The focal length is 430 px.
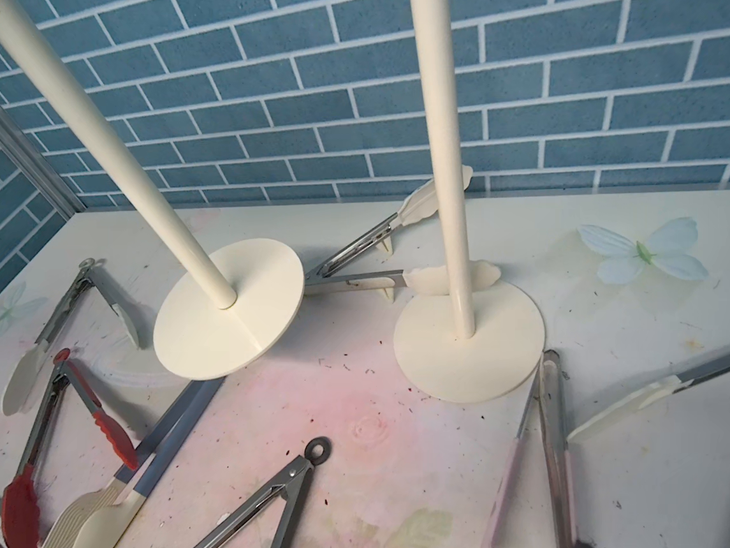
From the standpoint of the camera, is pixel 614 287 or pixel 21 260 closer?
pixel 614 287

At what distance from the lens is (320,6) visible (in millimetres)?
495

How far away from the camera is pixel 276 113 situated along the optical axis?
23.72 inches

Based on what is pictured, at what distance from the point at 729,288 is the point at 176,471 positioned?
535 mm

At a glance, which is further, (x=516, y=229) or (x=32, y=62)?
(x=516, y=229)

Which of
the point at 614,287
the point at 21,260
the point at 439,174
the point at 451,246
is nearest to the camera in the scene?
the point at 439,174

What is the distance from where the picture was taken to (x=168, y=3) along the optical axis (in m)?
0.539

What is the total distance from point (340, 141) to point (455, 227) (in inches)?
12.78

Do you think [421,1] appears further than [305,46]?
No

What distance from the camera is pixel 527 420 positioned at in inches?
13.75

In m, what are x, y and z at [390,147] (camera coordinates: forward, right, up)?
(0.589, 0.033, 0.153)

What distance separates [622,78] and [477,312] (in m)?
0.257

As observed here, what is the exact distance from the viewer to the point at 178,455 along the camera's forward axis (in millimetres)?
407

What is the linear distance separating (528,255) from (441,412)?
7.77 inches

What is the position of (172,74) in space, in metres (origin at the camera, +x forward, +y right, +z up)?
(0.606, -0.262, 0.249)

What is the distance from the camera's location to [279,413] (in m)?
0.412

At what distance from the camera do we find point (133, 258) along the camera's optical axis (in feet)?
2.173

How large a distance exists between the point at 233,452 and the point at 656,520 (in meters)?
0.345

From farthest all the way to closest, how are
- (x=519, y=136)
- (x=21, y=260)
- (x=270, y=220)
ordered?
1. (x=21, y=260)
2. (x=270, y=220)
3. (x=519, y=136)

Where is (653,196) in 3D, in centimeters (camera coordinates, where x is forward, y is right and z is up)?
(48.4, 31.4, 7.6)

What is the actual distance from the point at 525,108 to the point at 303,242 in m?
0.304

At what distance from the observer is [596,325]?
0.397 meters

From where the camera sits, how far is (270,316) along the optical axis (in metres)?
0.354
